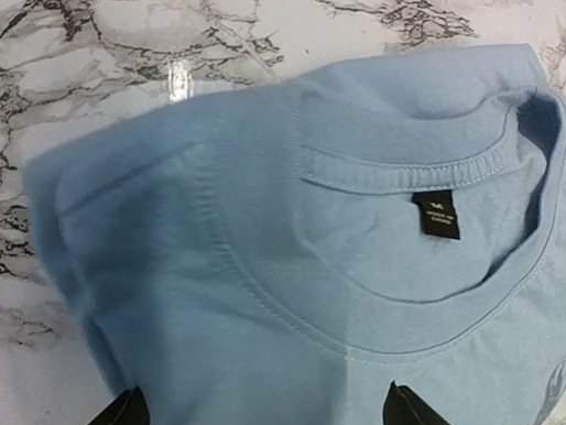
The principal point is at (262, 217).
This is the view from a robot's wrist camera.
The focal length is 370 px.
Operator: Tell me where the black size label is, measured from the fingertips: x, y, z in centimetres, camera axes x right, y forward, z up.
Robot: 7.1, 4.5, 5.2
